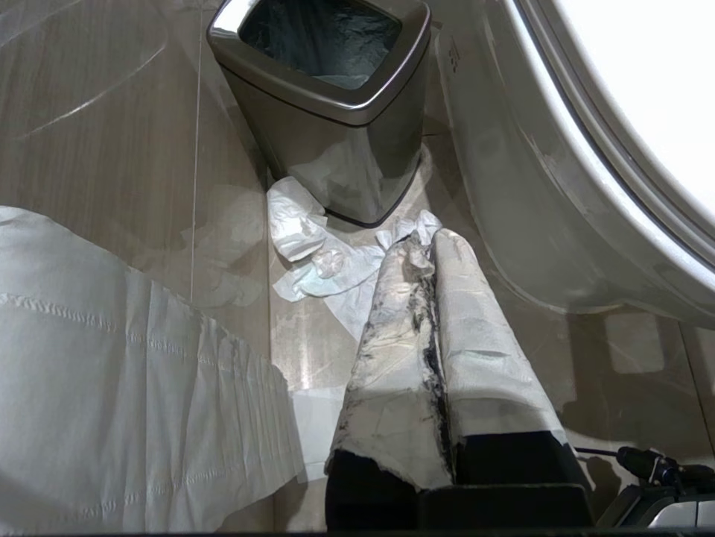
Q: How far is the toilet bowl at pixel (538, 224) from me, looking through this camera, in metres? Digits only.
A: 0.598
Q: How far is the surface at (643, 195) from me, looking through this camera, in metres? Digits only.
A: 0.292
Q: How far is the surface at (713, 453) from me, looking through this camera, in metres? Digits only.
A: 0.619
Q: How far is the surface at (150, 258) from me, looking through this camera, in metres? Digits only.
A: 0.415
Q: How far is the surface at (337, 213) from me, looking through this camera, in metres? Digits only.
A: 0.804
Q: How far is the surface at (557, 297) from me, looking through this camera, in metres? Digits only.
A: 0.684
